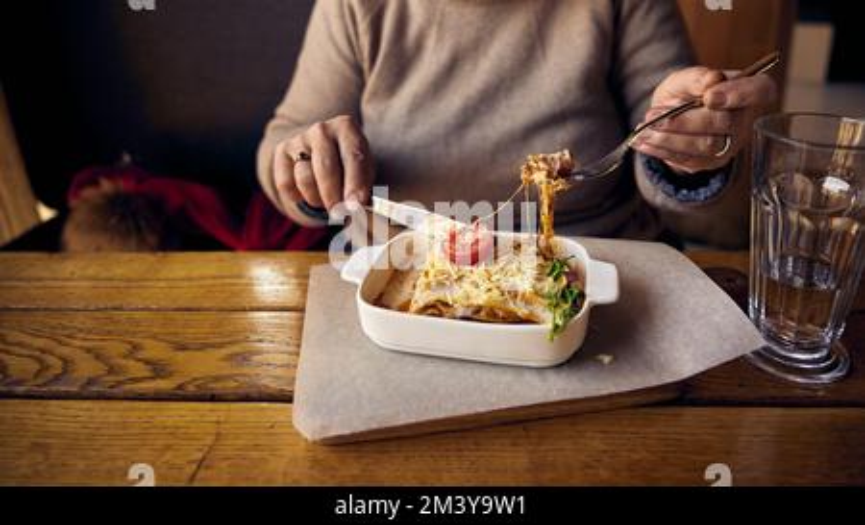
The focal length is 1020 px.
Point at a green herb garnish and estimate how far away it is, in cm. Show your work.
Position in the image: (562, 297)
Endpoints: (560, 333), (562, 260)
Size in the image = sqrt((562 - 560)^2 + (333 - 260)^2) = 73 px
Real size: about 5.0 cm
Distance from the camera = focal length * real size / size in the image = 1020 * 5.0 / 73 = 69.9 cm
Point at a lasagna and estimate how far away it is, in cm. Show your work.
Position in the image: (496, 268)
Endpoints: (385, 306), (554, 243)
Size in the image = sqrt((554 - 385)^2 + (306 - 243)^2) = 180 px
Real size: about 13.0 cm
Distance from the camera = focal length * real size / size in the image = 1020 * 13.0 / 180 = 73.7 cm
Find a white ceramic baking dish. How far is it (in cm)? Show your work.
Position in the image: (469, 331)
Endpoints: (358, 302), (616, 300)
Size in the image = sqrt((616 - 358)^2 + (302 - 300)^2) = 258 px
Real size: about 17.6 cm
Distance from the camera = focal length * real size / size in the image = 1020 * 17.6 / 258 = 69.6 cm
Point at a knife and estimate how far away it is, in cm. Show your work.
Position in the image: (391, 214)
Endpoints: (298, 206), (464, 224)
Size in the image = sqrt((464 - 298)^2 + (224 - 206)^2) = 167 px
Real size: about 13.3 cm
Distance from the camera = focal length * real size / size in the image = 1020 * 13.3 / 167 = 81.2 cm
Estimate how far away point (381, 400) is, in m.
0.673
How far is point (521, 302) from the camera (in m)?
0.712
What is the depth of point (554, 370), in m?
0.702
